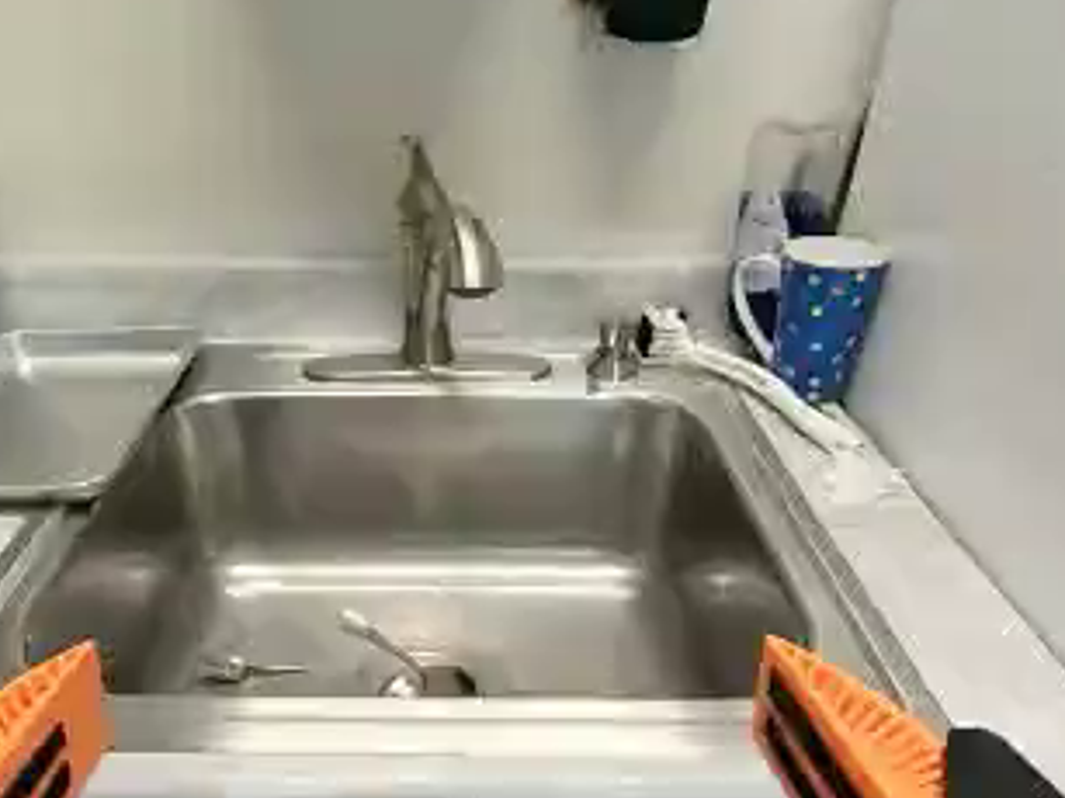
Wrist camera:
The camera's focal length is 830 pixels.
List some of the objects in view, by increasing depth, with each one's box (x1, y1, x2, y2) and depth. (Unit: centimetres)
1. metal faucet: [305, 135, 552, 382], 62.8 cm
2. blue polka dot mug: [770, 236, 888, 402], 72.8 cm
3. white dish brush: [638, 305, 864, 455], 86.1 cm

